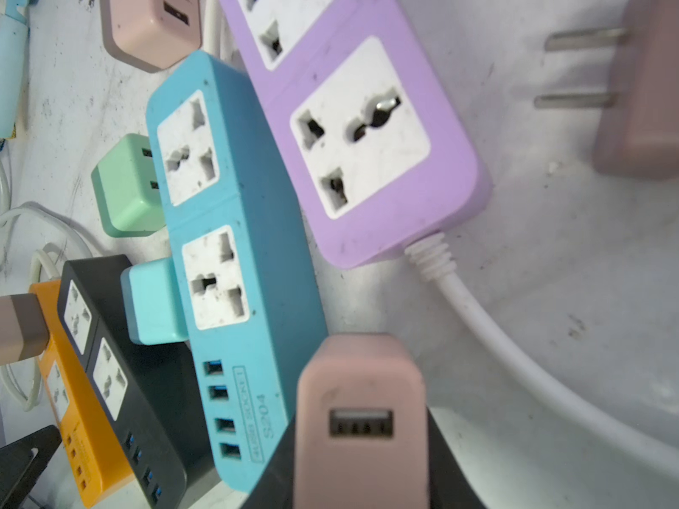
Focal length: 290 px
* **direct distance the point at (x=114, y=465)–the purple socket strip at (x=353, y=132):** 10.0 inches
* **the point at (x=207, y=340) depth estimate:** 4.8 inches
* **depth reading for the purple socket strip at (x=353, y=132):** 3.1 inches
